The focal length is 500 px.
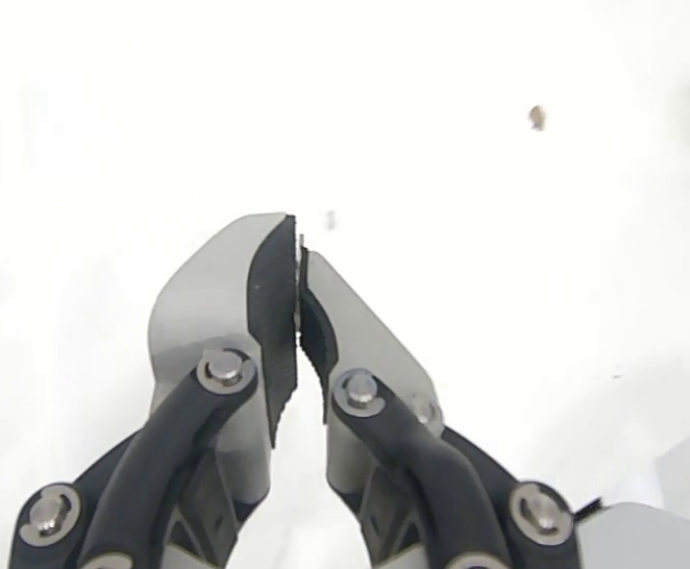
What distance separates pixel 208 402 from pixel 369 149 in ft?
0.598

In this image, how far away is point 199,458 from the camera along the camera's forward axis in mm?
81

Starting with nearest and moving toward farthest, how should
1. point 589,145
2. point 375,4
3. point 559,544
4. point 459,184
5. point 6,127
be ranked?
point 559,544
point 6,127
point 375,4
point 459,184
point 589,145

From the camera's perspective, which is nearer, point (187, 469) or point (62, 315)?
point (187, 469)

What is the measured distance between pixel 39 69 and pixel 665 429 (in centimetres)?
42.1

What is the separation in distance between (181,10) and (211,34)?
1.5cm

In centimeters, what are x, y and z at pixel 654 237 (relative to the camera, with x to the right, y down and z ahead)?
(19.8, -3.0, 32.5)

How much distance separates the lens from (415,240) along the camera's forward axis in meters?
0.258

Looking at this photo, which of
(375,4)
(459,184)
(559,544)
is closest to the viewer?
(559,544)

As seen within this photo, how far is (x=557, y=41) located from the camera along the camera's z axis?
28.0 cm

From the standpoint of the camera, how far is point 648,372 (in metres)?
0.338

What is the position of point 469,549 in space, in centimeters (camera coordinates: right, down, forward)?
(1.6, 3.5, 6.7)

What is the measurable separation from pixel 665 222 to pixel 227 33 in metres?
0.293

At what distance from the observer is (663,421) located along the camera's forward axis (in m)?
0.349

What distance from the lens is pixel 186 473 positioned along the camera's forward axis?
0.256ft

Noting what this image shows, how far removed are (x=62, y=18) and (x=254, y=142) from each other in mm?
91

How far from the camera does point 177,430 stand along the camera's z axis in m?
0.081

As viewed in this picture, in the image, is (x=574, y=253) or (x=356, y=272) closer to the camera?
(x=356, y=272)

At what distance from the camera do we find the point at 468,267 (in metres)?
0.273

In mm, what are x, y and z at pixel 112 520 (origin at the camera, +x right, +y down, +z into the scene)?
(-32, 32, 67)

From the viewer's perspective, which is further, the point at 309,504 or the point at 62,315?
the point at 309,504

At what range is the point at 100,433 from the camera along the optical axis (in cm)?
20.8

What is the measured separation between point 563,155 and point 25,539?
30.2 centimetres
